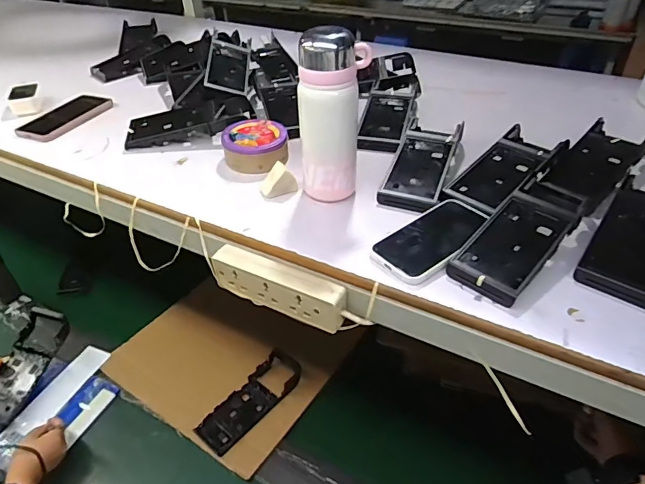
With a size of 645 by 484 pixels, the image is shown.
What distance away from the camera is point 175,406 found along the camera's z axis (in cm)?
89.0

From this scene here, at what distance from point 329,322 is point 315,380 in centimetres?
45.2

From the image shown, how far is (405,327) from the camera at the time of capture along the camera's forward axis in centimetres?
50.0

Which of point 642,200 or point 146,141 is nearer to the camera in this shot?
point 642,200

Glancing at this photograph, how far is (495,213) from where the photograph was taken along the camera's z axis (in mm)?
555

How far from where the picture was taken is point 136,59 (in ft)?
3.410

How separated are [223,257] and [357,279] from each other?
0.551ft

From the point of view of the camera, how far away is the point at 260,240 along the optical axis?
0.552m

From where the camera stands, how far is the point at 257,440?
822mm

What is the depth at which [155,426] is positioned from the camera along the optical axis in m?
0.868

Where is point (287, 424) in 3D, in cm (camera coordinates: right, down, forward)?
(-6.5, 33.3, 83.6)

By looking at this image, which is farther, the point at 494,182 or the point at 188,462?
the point at 188,462

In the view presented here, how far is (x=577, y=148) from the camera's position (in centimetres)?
67.6

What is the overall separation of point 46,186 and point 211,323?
452mm

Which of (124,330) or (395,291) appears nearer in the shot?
(395,291)

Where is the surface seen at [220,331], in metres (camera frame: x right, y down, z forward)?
(-0.226, 0.198, 1.010)

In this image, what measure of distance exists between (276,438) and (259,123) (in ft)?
1.806

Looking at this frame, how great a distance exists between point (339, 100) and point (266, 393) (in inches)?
23.64

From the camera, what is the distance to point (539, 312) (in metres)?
0.458

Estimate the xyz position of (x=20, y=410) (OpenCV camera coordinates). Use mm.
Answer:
(-584, 326, 884)

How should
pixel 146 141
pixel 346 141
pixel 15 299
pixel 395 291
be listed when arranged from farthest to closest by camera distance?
pixel 15 299 → pixel 146 141 → pixel 346 141 → pixel 395 291

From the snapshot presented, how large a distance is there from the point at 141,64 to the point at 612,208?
37.50 inches

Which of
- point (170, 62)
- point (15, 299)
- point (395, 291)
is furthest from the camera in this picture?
point (15, 299)
